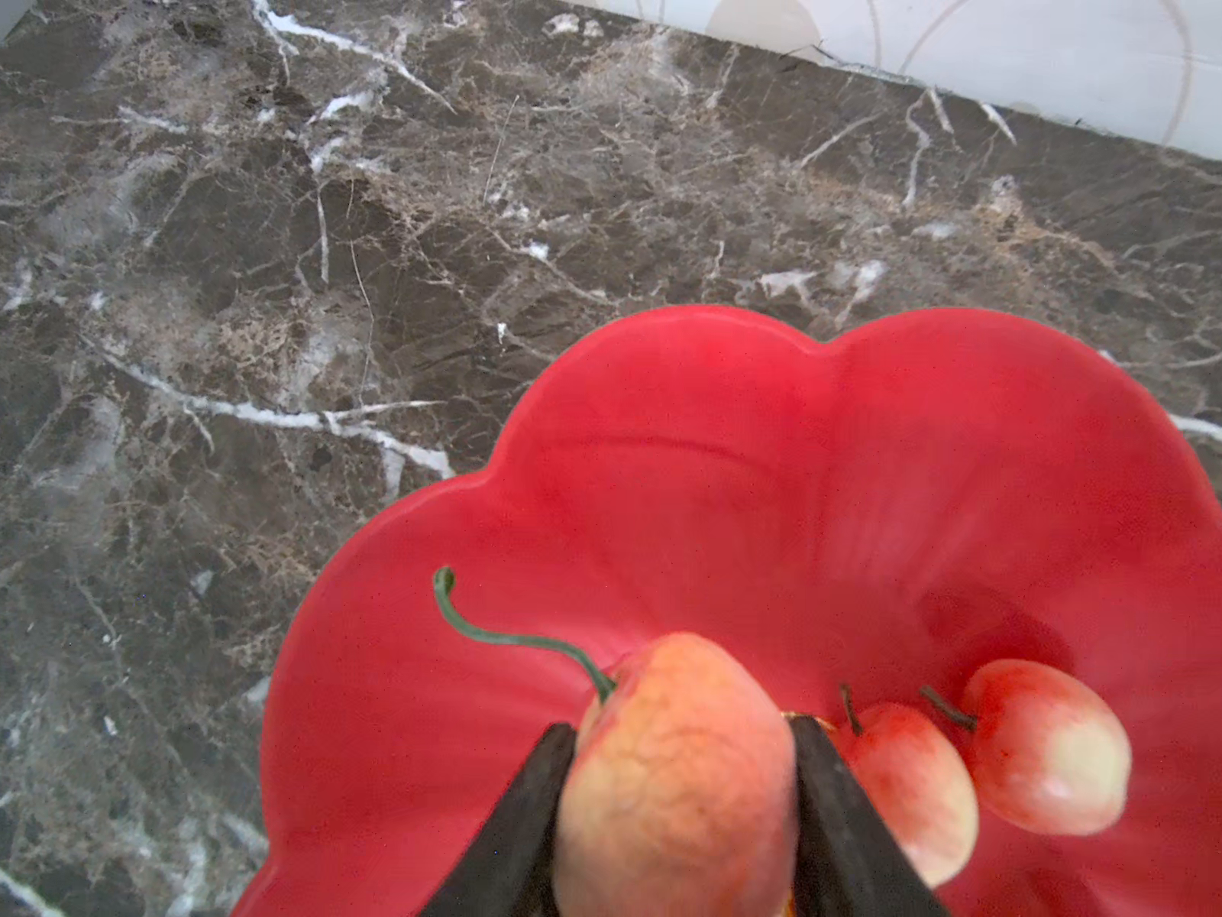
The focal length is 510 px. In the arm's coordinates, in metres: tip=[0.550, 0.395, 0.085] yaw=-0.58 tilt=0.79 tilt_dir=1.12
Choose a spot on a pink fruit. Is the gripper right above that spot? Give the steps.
Pink fruit: at (677, 792)
Going straight down, the gripper lands at: (684, 749)
Offset right in the image: about 0.003 m
Offset up in the image: about -0.001 m
Image right, in the arm's axes = (cos(yaw), sin(yaw)) = (cos(-0.58), sin(-0.58)) = (0.836, -0.548)
Image up, in the arm's axes = (-sin(yaw), cos(yaw)) = (0.548, 0.836)
Move = offset right * image right + offset up * image up = 0.003 * (0.836, -0.548) + (-0.001) * (0.548, 0.836) = (0.002, -0.002) m
Goal = tip + move = (0.550, 0.395) + (0.002, -0.002) = (0.552, 0.393) m
Length of the move = sqrt(0.002^2 + (-0.002)^2) = 0.003 m
Lined up (within 0.02 m)? 0.003 < 0.02, so yes
